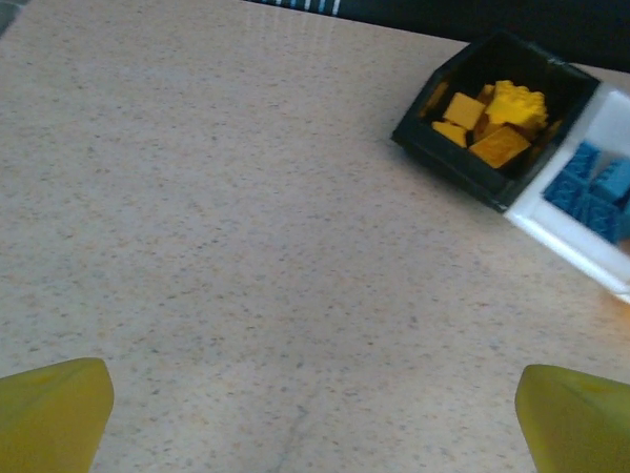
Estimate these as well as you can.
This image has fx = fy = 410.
1. How far away does the white bin located at (x=583, y=245) sit from the point where this was shot? Answer in mm.
Around 332 mm
2. how far apart the spot at (x=552, y=290) and the black bin located at (x=493, y=182)
Answer in mm.
Around 105 mm
3. What is the distance between the spot at (x=360, y=419) and the white bin located at (x=583, y=245), measured point to point? Answer in mm.
Around 228 mm
